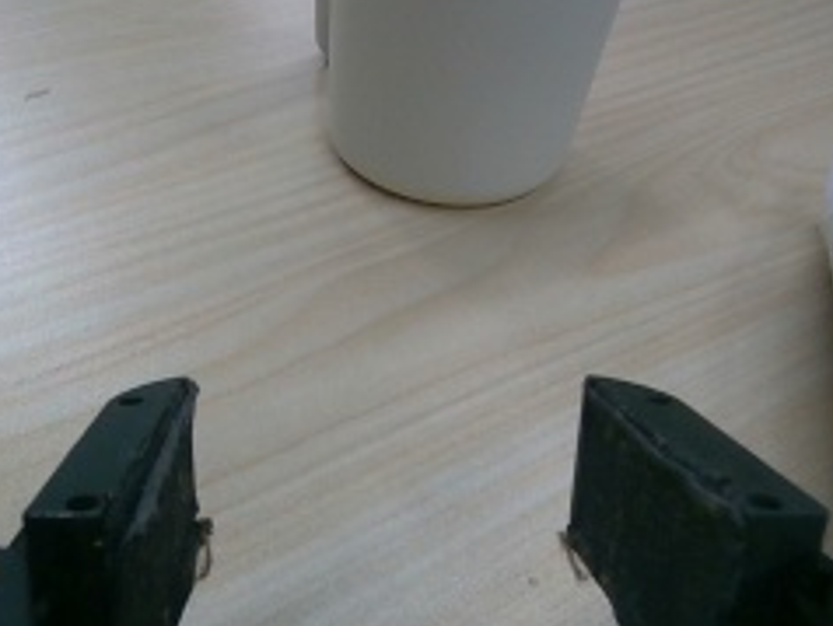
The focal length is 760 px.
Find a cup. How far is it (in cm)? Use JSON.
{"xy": [463, 36], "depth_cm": 16.7}
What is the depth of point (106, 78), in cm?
24.4
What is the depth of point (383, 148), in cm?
19.6
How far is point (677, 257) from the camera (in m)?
0.192
